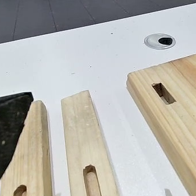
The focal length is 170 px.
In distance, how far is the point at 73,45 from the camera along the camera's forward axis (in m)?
0.388

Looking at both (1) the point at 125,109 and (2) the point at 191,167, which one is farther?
(1) the point at 125,109

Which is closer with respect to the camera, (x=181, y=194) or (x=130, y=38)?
(x=181, y=194)

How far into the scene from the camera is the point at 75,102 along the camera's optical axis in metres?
0.226

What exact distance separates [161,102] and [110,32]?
272 millimetres

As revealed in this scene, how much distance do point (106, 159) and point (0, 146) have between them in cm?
10.5

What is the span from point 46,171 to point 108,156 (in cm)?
6.0

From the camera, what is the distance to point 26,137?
207mm

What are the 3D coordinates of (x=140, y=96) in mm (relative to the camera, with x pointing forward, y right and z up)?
(210, 53, 2)

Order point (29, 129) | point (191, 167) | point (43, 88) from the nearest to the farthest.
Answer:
point (191, 167) < point (29, 129) < point (43, 88)

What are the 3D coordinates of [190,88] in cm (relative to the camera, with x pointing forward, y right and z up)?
(20.1, 11.5, 1.3)

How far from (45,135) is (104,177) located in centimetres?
9.0

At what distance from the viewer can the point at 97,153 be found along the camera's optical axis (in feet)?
0.565

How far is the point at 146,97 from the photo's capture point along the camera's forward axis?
0.661 ft

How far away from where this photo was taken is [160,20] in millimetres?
423

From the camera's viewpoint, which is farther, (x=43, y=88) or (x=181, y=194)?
(x=43, y=88)

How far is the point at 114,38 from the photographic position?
0.386 meters

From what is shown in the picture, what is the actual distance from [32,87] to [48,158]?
14.5 cm

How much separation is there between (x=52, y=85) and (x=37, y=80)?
0.113 feet

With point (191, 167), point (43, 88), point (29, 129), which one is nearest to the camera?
point (191, 167)

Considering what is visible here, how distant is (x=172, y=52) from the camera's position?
1.029 feet

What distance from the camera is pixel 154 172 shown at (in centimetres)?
16.4

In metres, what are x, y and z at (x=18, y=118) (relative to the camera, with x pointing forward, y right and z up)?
(0.093, -0.038, -0.010)
